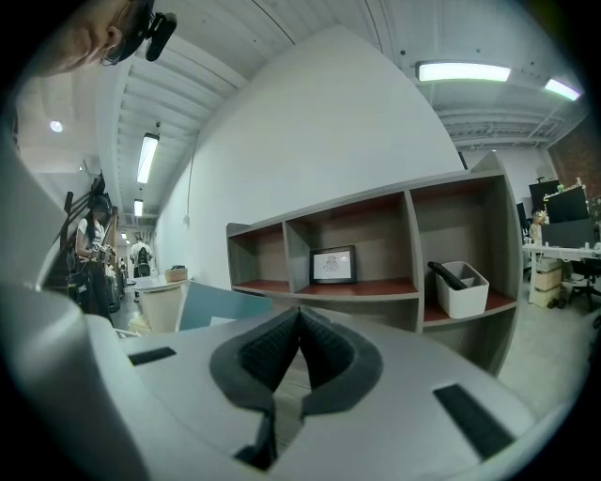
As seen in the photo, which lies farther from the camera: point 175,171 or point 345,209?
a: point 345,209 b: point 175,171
b
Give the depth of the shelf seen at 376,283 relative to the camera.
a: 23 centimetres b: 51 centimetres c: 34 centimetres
c
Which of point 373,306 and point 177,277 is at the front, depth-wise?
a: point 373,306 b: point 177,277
a
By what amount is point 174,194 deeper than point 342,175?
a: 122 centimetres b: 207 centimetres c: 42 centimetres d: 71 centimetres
a
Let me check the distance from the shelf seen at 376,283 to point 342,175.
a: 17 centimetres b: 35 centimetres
b
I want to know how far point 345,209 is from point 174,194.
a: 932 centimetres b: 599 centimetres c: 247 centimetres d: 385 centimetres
c
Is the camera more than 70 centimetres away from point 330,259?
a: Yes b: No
b
